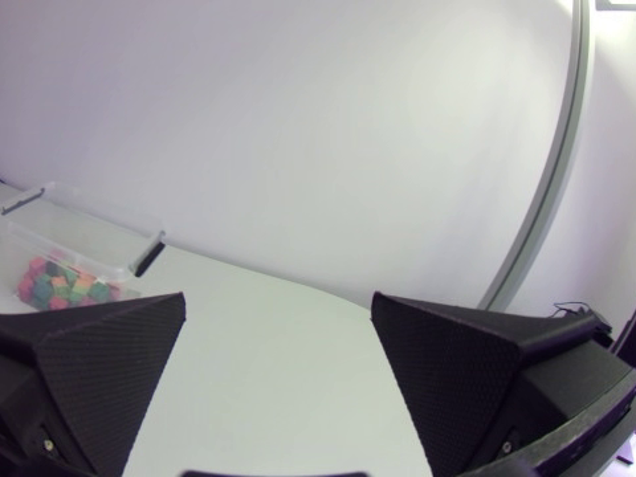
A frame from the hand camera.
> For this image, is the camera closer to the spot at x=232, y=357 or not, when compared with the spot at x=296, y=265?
Yes.
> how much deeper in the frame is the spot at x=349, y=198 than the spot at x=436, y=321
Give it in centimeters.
67.0 cm.
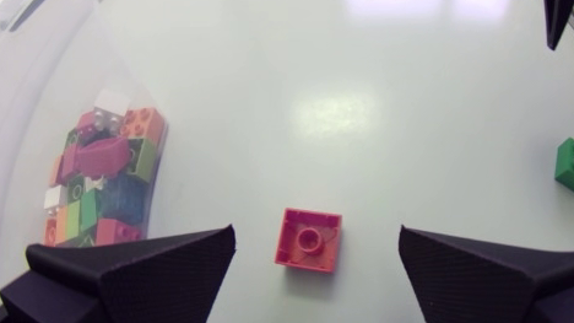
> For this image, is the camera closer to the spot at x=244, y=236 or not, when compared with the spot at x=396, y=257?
No.
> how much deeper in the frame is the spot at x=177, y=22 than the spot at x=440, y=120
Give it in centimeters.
13.3 cm.
